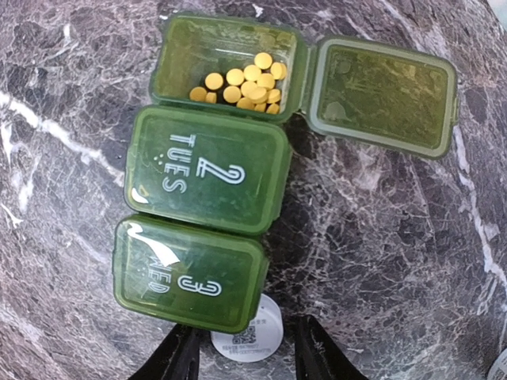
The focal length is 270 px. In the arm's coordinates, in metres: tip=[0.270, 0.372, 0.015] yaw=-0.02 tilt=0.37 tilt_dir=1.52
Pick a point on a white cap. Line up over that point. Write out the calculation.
White cap: pixel (254, 344)
Spot straight below the gripper: (247, 328)
Gap right in the picture ≈ 0.002 m
Gap up in the picture ≈ -0.001 m
Picture right, in the arm's axes = (cos(yaw), sin(yaw)) = (cos(-0.02), sin(-0.02)) = (1.000, -0.020)
Picture up, in the arm's axes = (-sin(yaw), cos(yaw)) = (0.020, 1.000)
Move = gap right · picture right + gap up · picture up = 0.002 · (1.000, -0.020) + (-0.001) · (0.020, 1.000) = (0.002, -0.001) m
Target = tip + move = (0.270, 0.372) + (0.002, -0.001) = (0.272, 0.371) m
Distance to move = √(0.002² + (-0.001)²) = 0.002 m
Lined up to begin with (within 0.02 m)? 0.002 < 0.02, so yes
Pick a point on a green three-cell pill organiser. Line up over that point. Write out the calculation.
Green three-cell pill organiser: pixel (208, 164)
Spot straight below the gripper: (247, 328)
Gap right in the picture ≈ -0.009 m
Gap up in the picture ≈ 0.060 m
Picture right, in the arm's axes = (cos(yaw), sin(yaw)) = (cos(-0.02), sin(-0.02)) = (1.000, -0.020)
Picture up, in the arm's axes = (-sin(yaw), cos(yaw)) = (0.020, 1.000)
Move = gap right · picture right + gap up · picture up = -0.009 · (1.000, -0.020) + 0.060 · (0.020, 1.000) = (-0.008, 0.060) m
Target = tip + move = (0.270, 0.372) + (-0.008, 0.060) = (0.262, 0.432) m
Distance to move = √((-0.008)² + 0.060²) = 0.061 m
Lined up to begin with (within 0.02 m)? 0.061 ≥ 0.02, so no
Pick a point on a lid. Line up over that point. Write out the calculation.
Lid: pixel (184, 275)
Spot straight below the gripper: (247, 328)
Gap right in the picture ≈ -0.017 m
Gap up in the picture ≈ 0.032 m
Picture right, in the arm's axes = (cos(yaw), sin(yaw)) = (cos(-0.02), sin(-0.02)) = (1.000, -0.020)
Picture up, in the arm's axes = (-sin(yaw), cos(yaw)) = (0.020, 1.000)
Move = gap right · picture right + gap up · picture up = -0.017 · (1.000, -0.020) + 0.032 · (0.020, 1.000) = (-0.016, 0.032) m
Target = tip + move = (0.270, 0.372) + (-0.016, 0.032) = (0.254, 0.404) m
Distance to move = √((-0.016)² + 0.032²) = 0.036 m
Lined up to begin with (within 0.02 m)? 0.036 ≥ 0.02, so no
